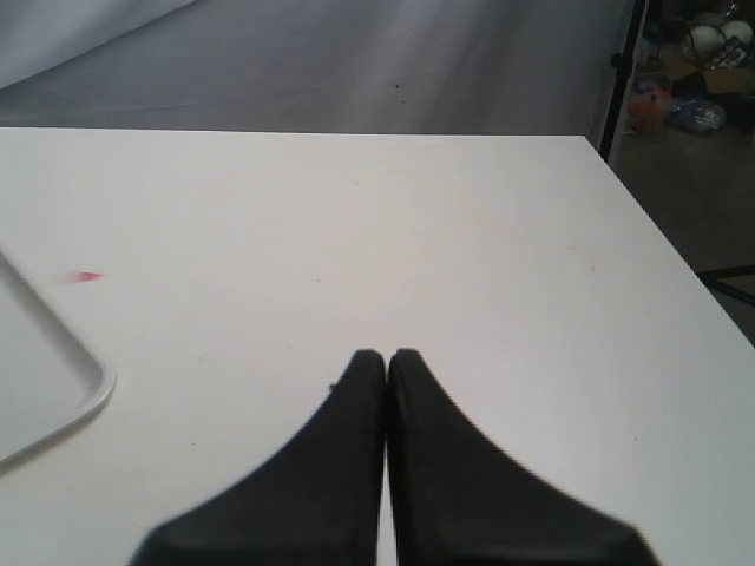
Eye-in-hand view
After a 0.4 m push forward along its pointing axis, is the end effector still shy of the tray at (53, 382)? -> No
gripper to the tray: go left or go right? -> Left
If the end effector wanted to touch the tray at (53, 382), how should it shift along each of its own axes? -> 0.206 m left, 0.131 m down, 0.228 m forward
